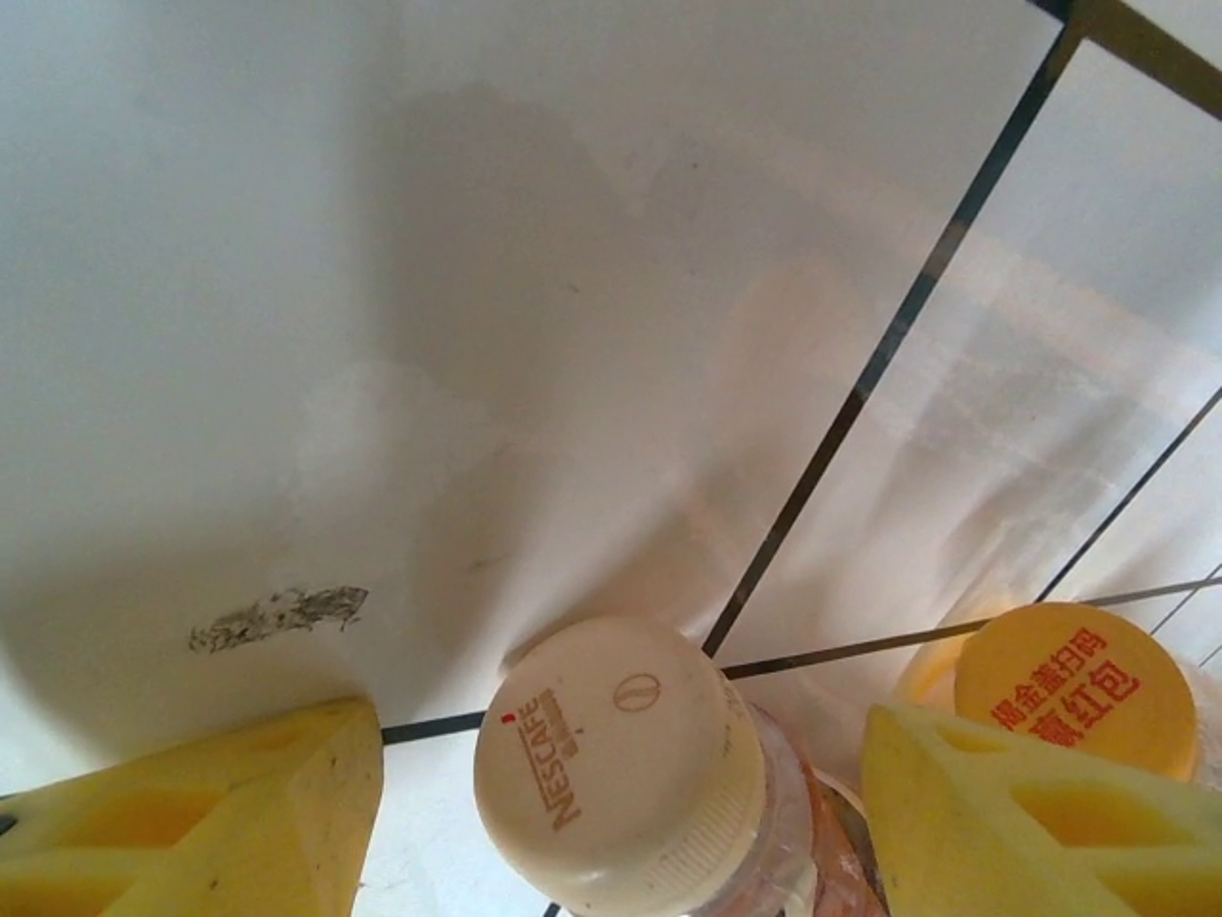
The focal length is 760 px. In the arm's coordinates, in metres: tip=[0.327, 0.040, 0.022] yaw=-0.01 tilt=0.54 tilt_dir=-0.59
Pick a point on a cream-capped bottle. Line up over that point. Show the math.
Cream-capped bottle: pixel (621, 774)
Spot straight below the gripper: (618, 738)
Gap right in the image: about -0.004 m
Gap up in the image: about 0.011 m (as if seen from straight overhead; perspective puts the point's pixel below the landing spot)
Image right, in the arm's axes = (cos(yaw), sin(yaw)) = (cos(-0.01), sin(-0.01)) = (1.000, -0.010)
Image up, in the arm's axes = (-sin(yaw), cos(yaw)) = (0.010, 1.000)
Move = gap right * image right + gap up * image up = -0.004 * (1.000, -0.010) + 0.011 * (0.010, 1.000) = (-0.004, 0.011) m
Target = tip + move = (0.327, 0.040) + (-0.004, 0.011) = (0.323, 0.051) m
Length of the move = sqrt((-0.004)^2 + 0.011^2) = 0.012 m
Lined up before moving (within 0.02 m)? 0.012 < 0.02, so yes
